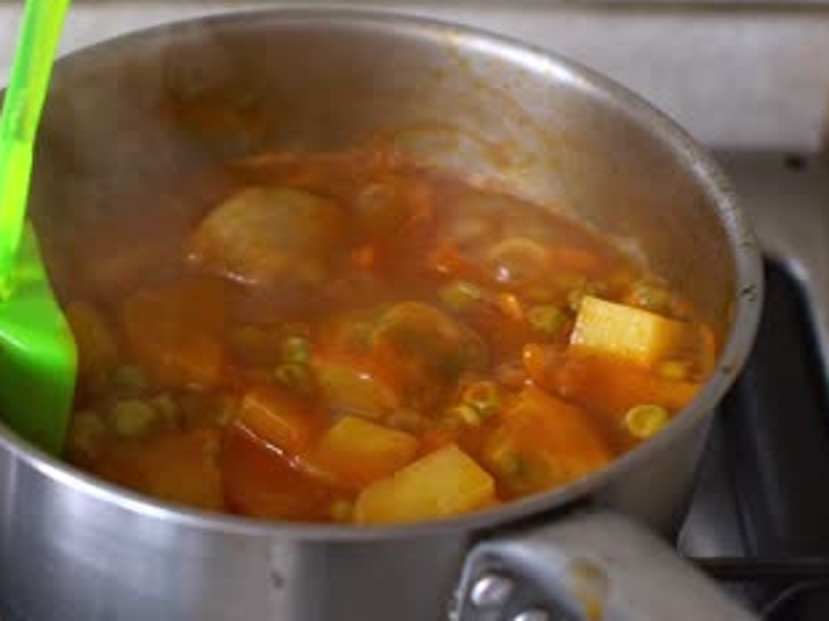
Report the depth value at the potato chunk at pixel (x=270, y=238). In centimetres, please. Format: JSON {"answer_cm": 76.8}
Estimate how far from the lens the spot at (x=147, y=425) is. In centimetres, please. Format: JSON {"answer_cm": 70.1}
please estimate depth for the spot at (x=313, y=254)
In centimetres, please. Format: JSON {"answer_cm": 77.2}
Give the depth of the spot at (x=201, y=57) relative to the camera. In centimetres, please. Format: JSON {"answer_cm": 76.8}
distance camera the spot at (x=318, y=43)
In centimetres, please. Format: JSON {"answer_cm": 77.7}
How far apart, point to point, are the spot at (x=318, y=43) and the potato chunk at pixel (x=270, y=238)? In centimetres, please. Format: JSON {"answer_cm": 5.3}
